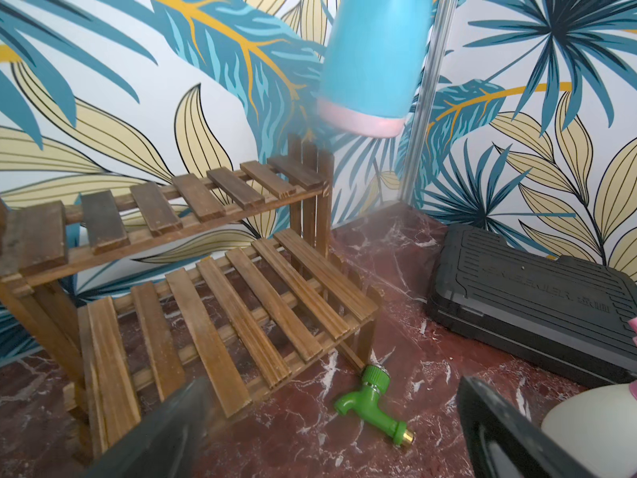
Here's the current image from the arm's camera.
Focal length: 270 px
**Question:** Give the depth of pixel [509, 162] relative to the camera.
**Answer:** 0.662 metres

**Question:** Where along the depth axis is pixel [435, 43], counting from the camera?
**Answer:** 0.702 metres

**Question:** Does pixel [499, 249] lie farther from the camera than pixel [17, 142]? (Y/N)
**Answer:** Y

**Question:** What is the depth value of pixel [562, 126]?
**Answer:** 0.559 metres

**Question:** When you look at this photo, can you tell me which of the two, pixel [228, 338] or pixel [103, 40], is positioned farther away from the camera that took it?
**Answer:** pixel [103, 40]

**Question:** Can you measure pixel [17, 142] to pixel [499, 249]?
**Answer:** 0.822 metres

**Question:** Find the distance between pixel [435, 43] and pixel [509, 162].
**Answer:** 0.360 metres

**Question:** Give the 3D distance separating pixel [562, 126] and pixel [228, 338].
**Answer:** 0.764 metres

